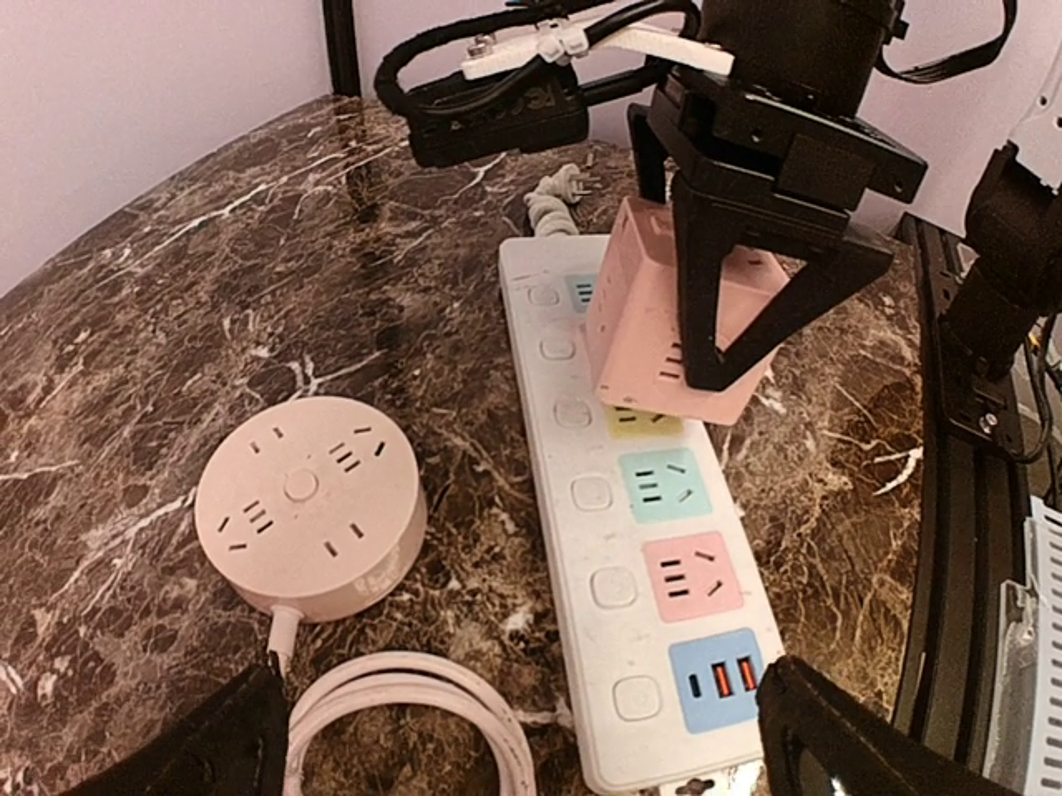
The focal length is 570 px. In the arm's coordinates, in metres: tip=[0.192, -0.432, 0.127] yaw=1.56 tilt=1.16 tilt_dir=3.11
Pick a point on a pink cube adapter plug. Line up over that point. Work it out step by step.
Pink cube adapter plug: pixel (669, 319)
Going straight down, the gripper lands at: (517, 761)
Offset right in the image ~ 0.047 m
Offset up in the image ~ 0.118 m
Image right, in the arm's axes = (cos(yaw), sin(yaw)) = (cos(1.56), sin(1.56)) = (0.011, 1.000)
Image up, in the arm's axes = (-sin(yaw), cos(yaw)) = (-1.000, 0.011)
Move = offset right * image right + offset up * image up = 0.047 * (0.011, 1.000) + 0.118 * (-1.000, 0.011) = (-0.117, 0.048) m
Target = tip + move = (0.192, -0.432) + (-0.117, 0.048) = (0.075, -0.384) m
Length of the move = sqrt((-0.117)**2 + 0.048**2) = 0.126 m
Lined up before moving (within 0.02 m)? 0.126 >= 0.02, so no
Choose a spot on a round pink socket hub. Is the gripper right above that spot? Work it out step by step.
Round pink socket hub: pixel (307, 506)
Going straight down, the gripper lands at: (517, 761)
Offset right in the image ~ -0.085 m
Offset up in the image ~ 0.094 m
Image right, in the arm's axes = (cos(yaw), sin(yaw)) = (cos(1.56), sin(1.56)) = (0.011, 1.000)
Image up, in the arm's axes = (-sin(yaw), cos(yaw)) = (-1.000, 0.011)
Move = offset right * image right + offset up * image up = -0.085 * (0.011, 1.000) + 0.094 * (-1.000, 0.011) = (-0.095, -0.084) m
Target = tip + move = (0.192, -0.432) + (-0.095, -0.084) = (0.097, -0.516) m
Length of the move = sqrt((-0.095)**2 + (-0.084)**2) = 0.127 m
Lined up (within 0.02 m)? 0.127 >= 0.02, so no
